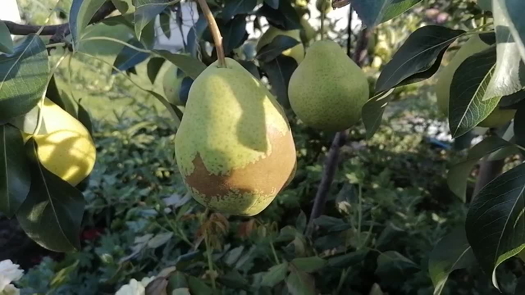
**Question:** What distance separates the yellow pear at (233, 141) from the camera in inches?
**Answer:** 13.4 in

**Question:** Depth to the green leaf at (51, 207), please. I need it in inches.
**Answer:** 17.0 in

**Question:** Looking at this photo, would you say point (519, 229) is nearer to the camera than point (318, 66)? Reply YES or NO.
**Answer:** YES

